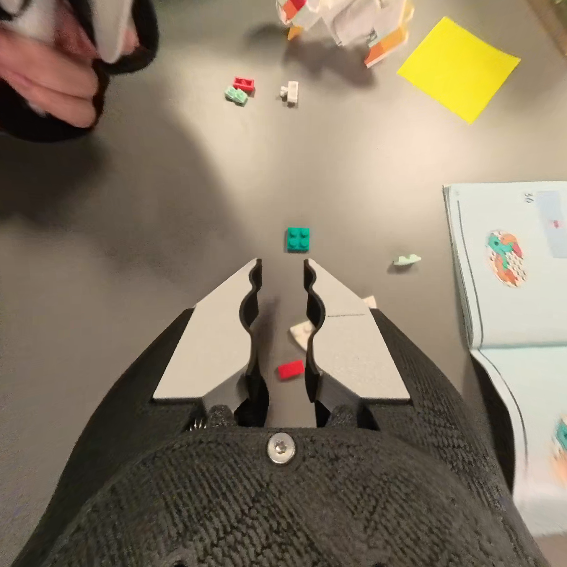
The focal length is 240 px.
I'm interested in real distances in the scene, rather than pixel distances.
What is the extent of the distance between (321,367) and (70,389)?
17.9 centimetres

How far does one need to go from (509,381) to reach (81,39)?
325 millimetres

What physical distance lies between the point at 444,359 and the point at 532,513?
0.322ft

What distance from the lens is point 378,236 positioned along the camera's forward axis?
0.181 meters

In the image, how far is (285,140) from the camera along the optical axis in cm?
19.1

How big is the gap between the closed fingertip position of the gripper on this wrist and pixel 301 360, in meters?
0.068

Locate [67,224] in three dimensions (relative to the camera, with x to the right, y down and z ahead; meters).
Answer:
(-0.157, -0.043, 0.173)

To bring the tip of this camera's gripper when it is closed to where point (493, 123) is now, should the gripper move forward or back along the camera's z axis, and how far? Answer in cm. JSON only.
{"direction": "forward", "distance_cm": 4.6}

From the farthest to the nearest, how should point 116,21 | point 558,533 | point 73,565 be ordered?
point 558,533, point 116,21, point 73,565

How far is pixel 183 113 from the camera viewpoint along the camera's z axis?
0.625 feet

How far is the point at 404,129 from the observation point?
19.6 centimetres

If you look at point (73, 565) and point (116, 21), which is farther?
point (116, 21)

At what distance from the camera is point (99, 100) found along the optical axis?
180 mm

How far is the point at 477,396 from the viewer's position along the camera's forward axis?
16.5 centimetres

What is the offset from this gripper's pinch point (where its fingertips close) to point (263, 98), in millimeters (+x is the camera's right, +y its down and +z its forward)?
(-16, -138, 42)

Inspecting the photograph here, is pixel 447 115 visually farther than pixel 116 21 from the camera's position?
Yes

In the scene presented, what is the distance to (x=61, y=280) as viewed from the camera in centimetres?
16.7

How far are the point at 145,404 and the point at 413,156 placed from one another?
0.235 metres

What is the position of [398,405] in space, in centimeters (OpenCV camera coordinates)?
(3.0, 3.2, 6.2)

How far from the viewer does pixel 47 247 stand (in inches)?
6.69

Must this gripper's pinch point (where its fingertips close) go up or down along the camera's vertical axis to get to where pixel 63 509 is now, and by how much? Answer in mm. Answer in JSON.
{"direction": "down", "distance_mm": 56}

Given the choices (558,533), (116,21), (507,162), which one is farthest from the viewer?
(507,162)

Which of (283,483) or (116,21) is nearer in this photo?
(283,483)

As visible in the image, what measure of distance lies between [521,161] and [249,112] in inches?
8.91

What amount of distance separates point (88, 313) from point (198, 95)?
0.618 feet

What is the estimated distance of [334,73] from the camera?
201mm

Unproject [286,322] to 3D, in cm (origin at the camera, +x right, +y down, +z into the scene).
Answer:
(0.2, 2.8, 16.9)
